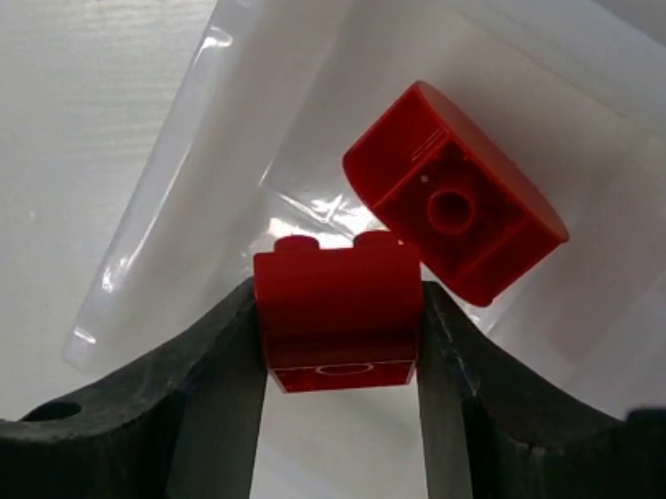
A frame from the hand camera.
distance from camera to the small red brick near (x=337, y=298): 12.7 cm
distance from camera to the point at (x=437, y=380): 10.3 cm
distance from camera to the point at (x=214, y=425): 9.5 cm
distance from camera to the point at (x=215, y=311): 12.3 cm
